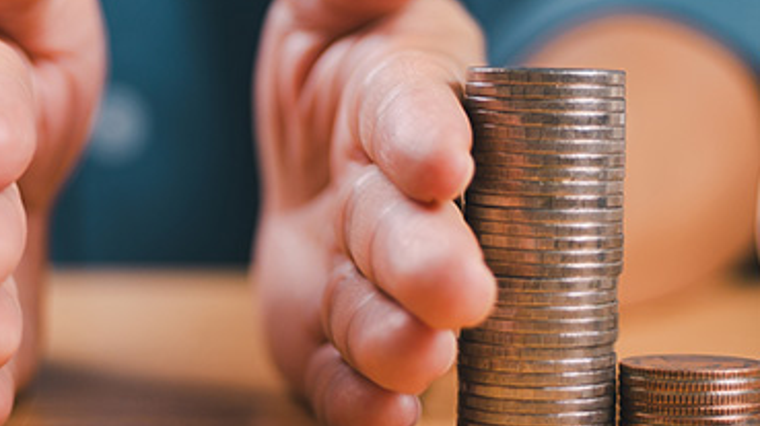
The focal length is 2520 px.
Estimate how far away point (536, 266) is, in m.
0.389
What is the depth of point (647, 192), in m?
0.568
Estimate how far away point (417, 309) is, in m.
0.368
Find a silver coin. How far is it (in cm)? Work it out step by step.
Pixel: (544, 77)
Endpoints: (468, 75), (623, 77)
Size in the image = sqrt((623 - 468)^2 + (77 - 75)^2) = 155 px
Physical size ≈ 2.4 cm
Distance = focal length * physical size / size in the image = 2520 * 2.4 / 155 = 39.0 cm
